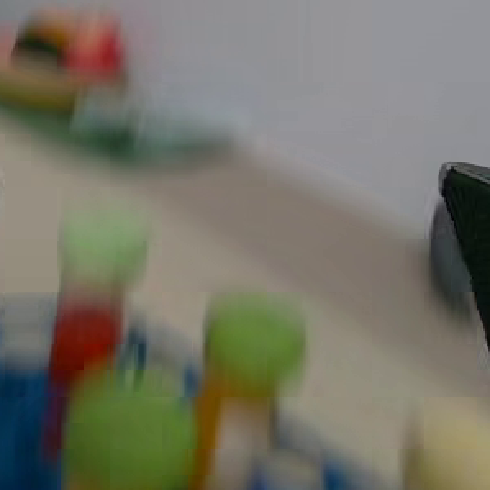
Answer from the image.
the yellow test tube at (254, 333) camera distance: 8.0 inches
camera depth of the pale green cap at (102, 241): 9.4 inches
width (the pale green cap at (102, 241)): 1.3 inches
